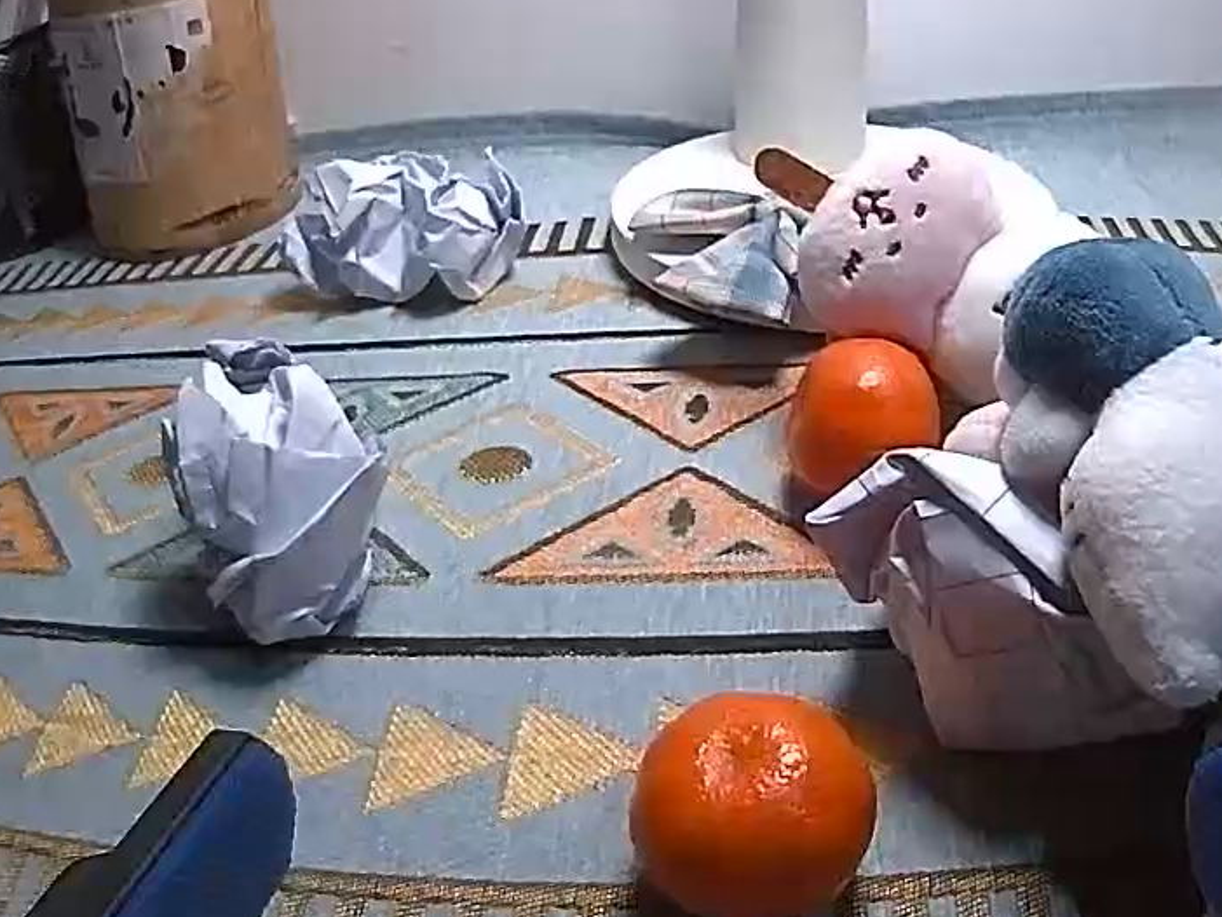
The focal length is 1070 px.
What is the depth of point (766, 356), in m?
0.31
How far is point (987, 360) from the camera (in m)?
0.24
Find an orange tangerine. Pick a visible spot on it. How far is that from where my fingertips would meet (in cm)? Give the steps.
Where the fingertips would meet: at (731, 710), depth ≈ 13.1 cm
Orange tangerine: at (755, 804), depth ≈ 15.0 cm
Forward = object depth - fingertip depth = 15.0 - 13.1 = 1.9 cm
Right of the fingertips ≈ 0.4 cm
Down from the fingertips ≈ 1.9 cm
Total distance = sqrt(forward^2 + right^2 + down^2) = sqrt(1.9^2 + 0.4^2 + 1.9^2) = 2.7 cm
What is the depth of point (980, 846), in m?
0.17
